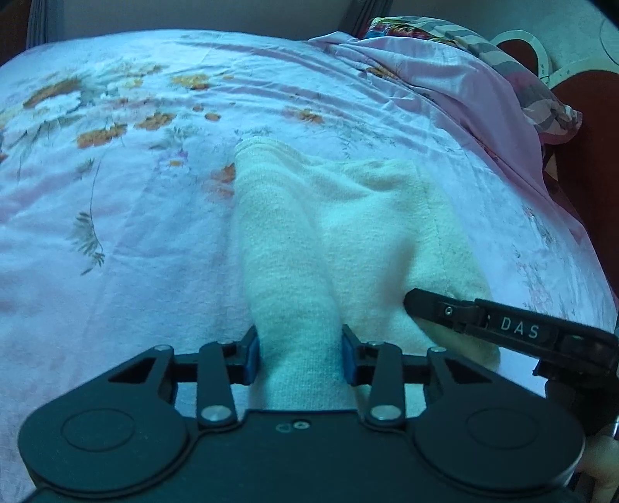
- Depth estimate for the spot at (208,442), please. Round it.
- about 5 centimetres
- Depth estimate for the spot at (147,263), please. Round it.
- about 17 centimetres
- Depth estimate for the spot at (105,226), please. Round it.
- about 18 centimetres
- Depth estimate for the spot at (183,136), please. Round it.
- about 27 centimetres
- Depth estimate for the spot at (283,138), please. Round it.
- about 31 centimetres
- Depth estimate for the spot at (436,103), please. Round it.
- about 56 centimetres
